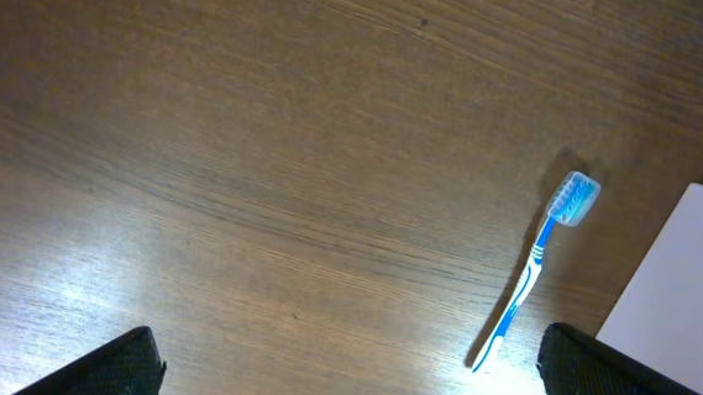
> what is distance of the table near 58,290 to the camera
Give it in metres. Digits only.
0.327
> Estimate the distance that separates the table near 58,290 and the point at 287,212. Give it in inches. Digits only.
8.1
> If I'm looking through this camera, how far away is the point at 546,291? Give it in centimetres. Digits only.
31.3
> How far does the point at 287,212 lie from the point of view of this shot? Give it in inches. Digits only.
11.8
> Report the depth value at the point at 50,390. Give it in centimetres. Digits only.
6.4
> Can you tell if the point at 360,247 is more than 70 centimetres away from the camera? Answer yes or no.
No
